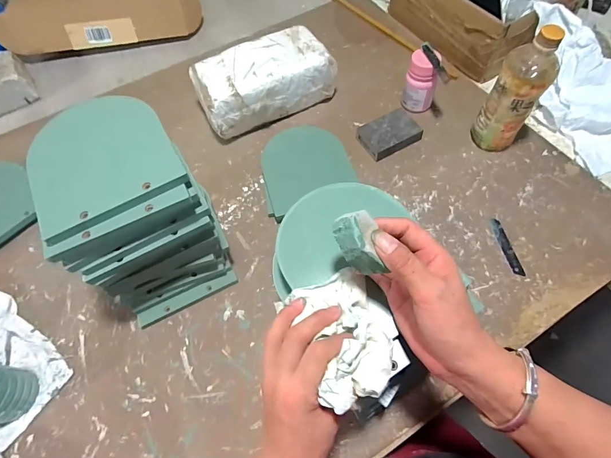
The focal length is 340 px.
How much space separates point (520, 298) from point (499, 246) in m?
0.083

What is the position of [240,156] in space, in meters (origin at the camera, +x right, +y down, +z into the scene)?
(-0.121, -0.136, 0.649)

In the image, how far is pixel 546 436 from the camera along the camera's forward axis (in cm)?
23.8

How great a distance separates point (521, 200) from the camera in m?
0.554

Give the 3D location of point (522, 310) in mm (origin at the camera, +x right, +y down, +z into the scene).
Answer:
(307, 114, 468)

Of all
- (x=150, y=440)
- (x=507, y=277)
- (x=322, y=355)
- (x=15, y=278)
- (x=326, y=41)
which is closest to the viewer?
(x=322, y=355)

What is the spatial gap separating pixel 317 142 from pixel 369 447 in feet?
1.498

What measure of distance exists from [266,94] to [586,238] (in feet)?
1.882

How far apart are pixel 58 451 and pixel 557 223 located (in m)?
0.776

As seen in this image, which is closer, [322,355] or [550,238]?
[322,355]

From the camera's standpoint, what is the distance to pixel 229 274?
52.7 centimetres

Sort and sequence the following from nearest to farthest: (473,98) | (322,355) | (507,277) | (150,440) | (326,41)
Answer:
(322,355)
(150,440)
(507,277)
(473,98)
(326,41)

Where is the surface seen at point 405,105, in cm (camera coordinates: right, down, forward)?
(19.8, -24.3, 66.5)

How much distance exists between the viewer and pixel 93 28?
2.621 feet

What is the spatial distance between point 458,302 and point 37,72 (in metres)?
1.018

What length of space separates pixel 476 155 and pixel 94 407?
0.711 meters

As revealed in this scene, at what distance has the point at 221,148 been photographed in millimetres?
662

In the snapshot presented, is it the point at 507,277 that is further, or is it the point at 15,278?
the point at 15,278

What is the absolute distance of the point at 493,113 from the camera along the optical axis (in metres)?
0.547

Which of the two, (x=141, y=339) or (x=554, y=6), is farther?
(x=554, y=6)

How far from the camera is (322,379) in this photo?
26.8cm

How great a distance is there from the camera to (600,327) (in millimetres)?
1385

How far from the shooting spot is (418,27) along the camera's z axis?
768 mm
